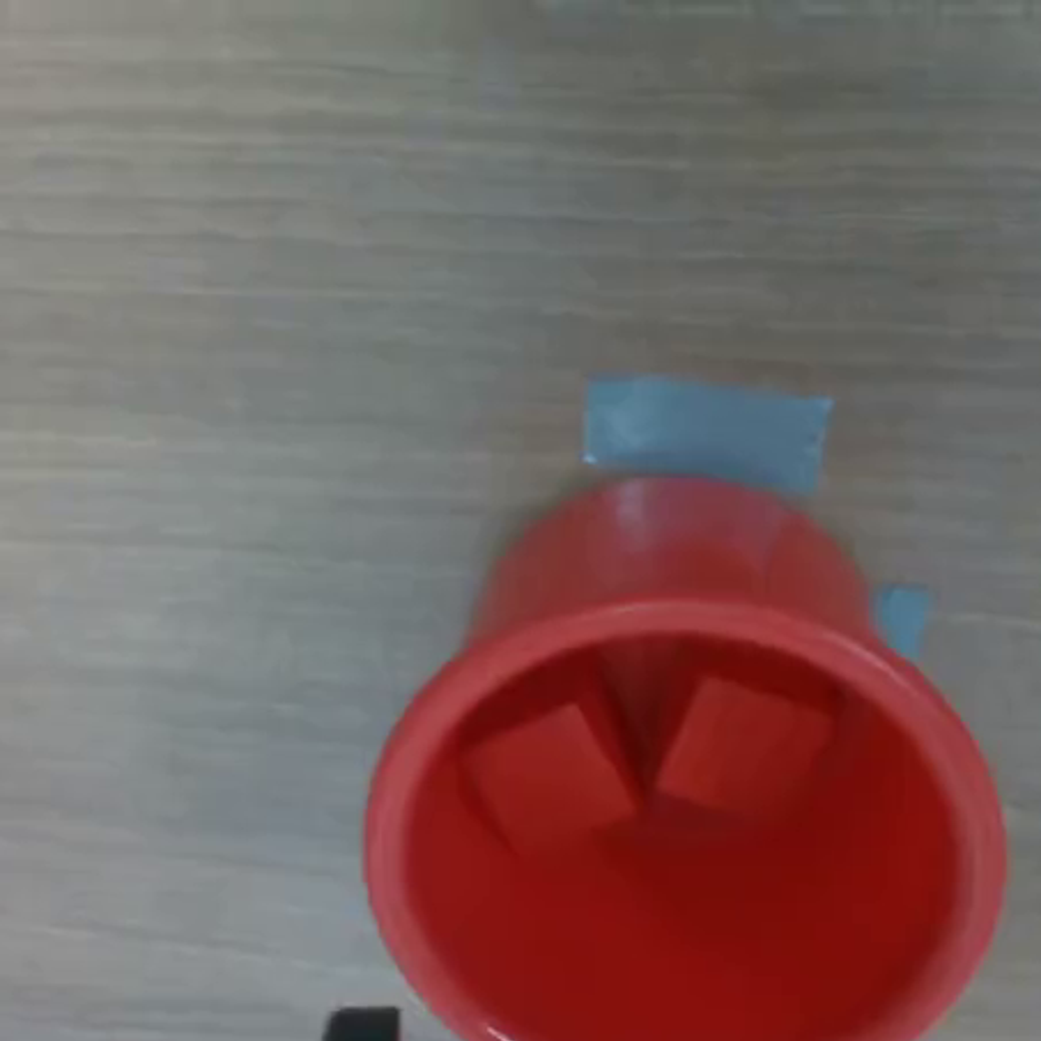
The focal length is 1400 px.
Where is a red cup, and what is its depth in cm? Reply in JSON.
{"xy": [685, 837], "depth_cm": 28.2}
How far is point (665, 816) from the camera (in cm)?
28.2
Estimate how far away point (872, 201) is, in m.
0.238
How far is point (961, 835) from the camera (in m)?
0.199
